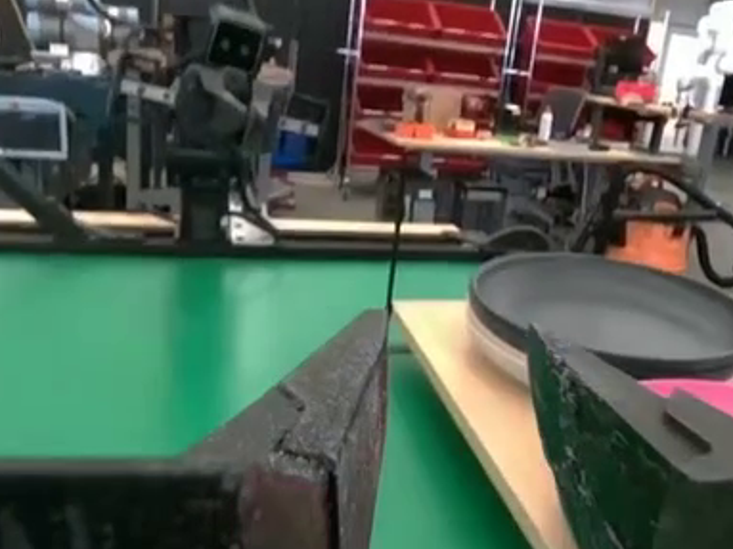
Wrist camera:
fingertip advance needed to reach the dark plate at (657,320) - 31 cm
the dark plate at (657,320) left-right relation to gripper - right
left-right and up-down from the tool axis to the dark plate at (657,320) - 19 cm to the right, then 17 cm down
